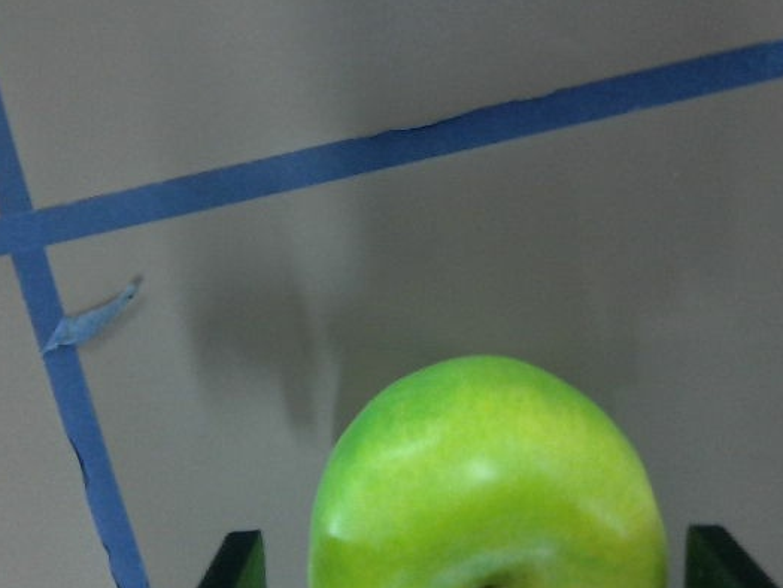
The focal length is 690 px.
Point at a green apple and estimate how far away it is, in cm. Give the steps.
Location: (488, 517)
Edges: (315, 503), (655, 503)
Size in pixels = 655 − 315 = 340 px
Real size ≈ 7.6 cm
Depth = focal length × real size ÷ size in pixels = 690 × 7.6 ÷ 340 = 15.4 cm
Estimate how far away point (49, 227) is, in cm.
18.1
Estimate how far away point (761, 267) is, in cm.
18.3
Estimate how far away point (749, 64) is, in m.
0.17
